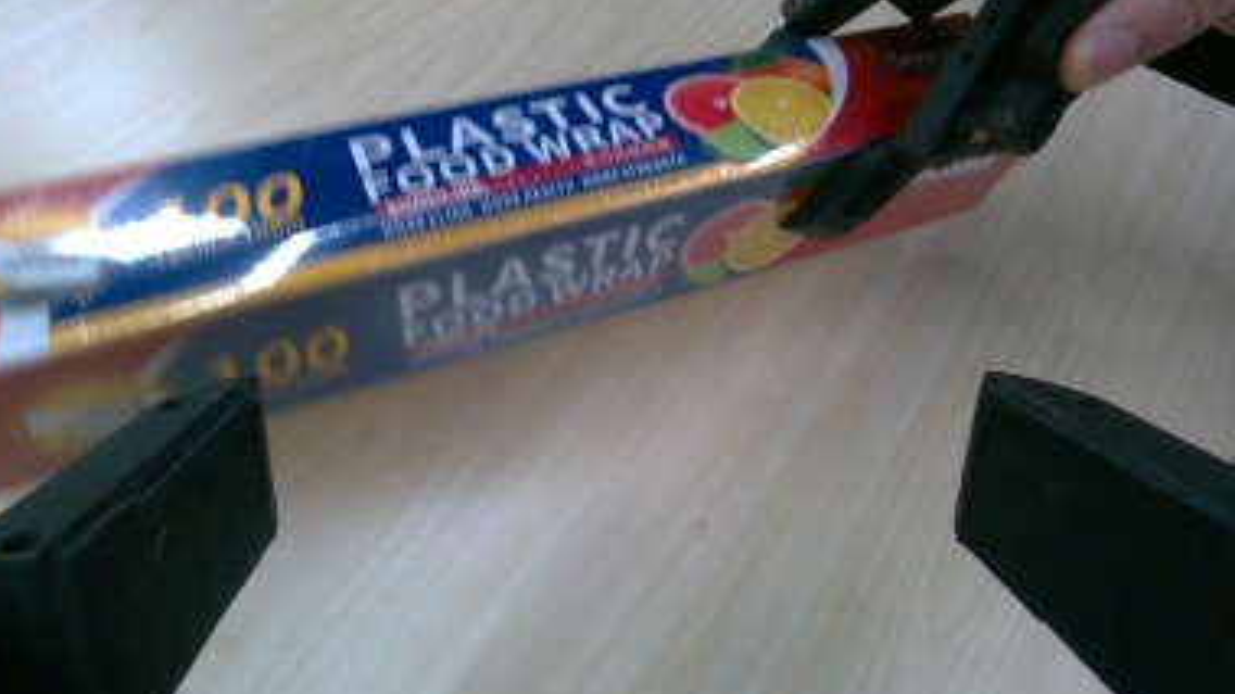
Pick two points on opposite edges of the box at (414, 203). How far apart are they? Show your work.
True size ≈ 6.9 cm
Opposite edges: (398, 118), (445, 358)
Size in the image = sqrt((445 - 398)^2 + (358 - 118)^2) = 245 px
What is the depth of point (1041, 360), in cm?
29.2
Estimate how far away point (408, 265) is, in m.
0.175
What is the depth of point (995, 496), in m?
0.085
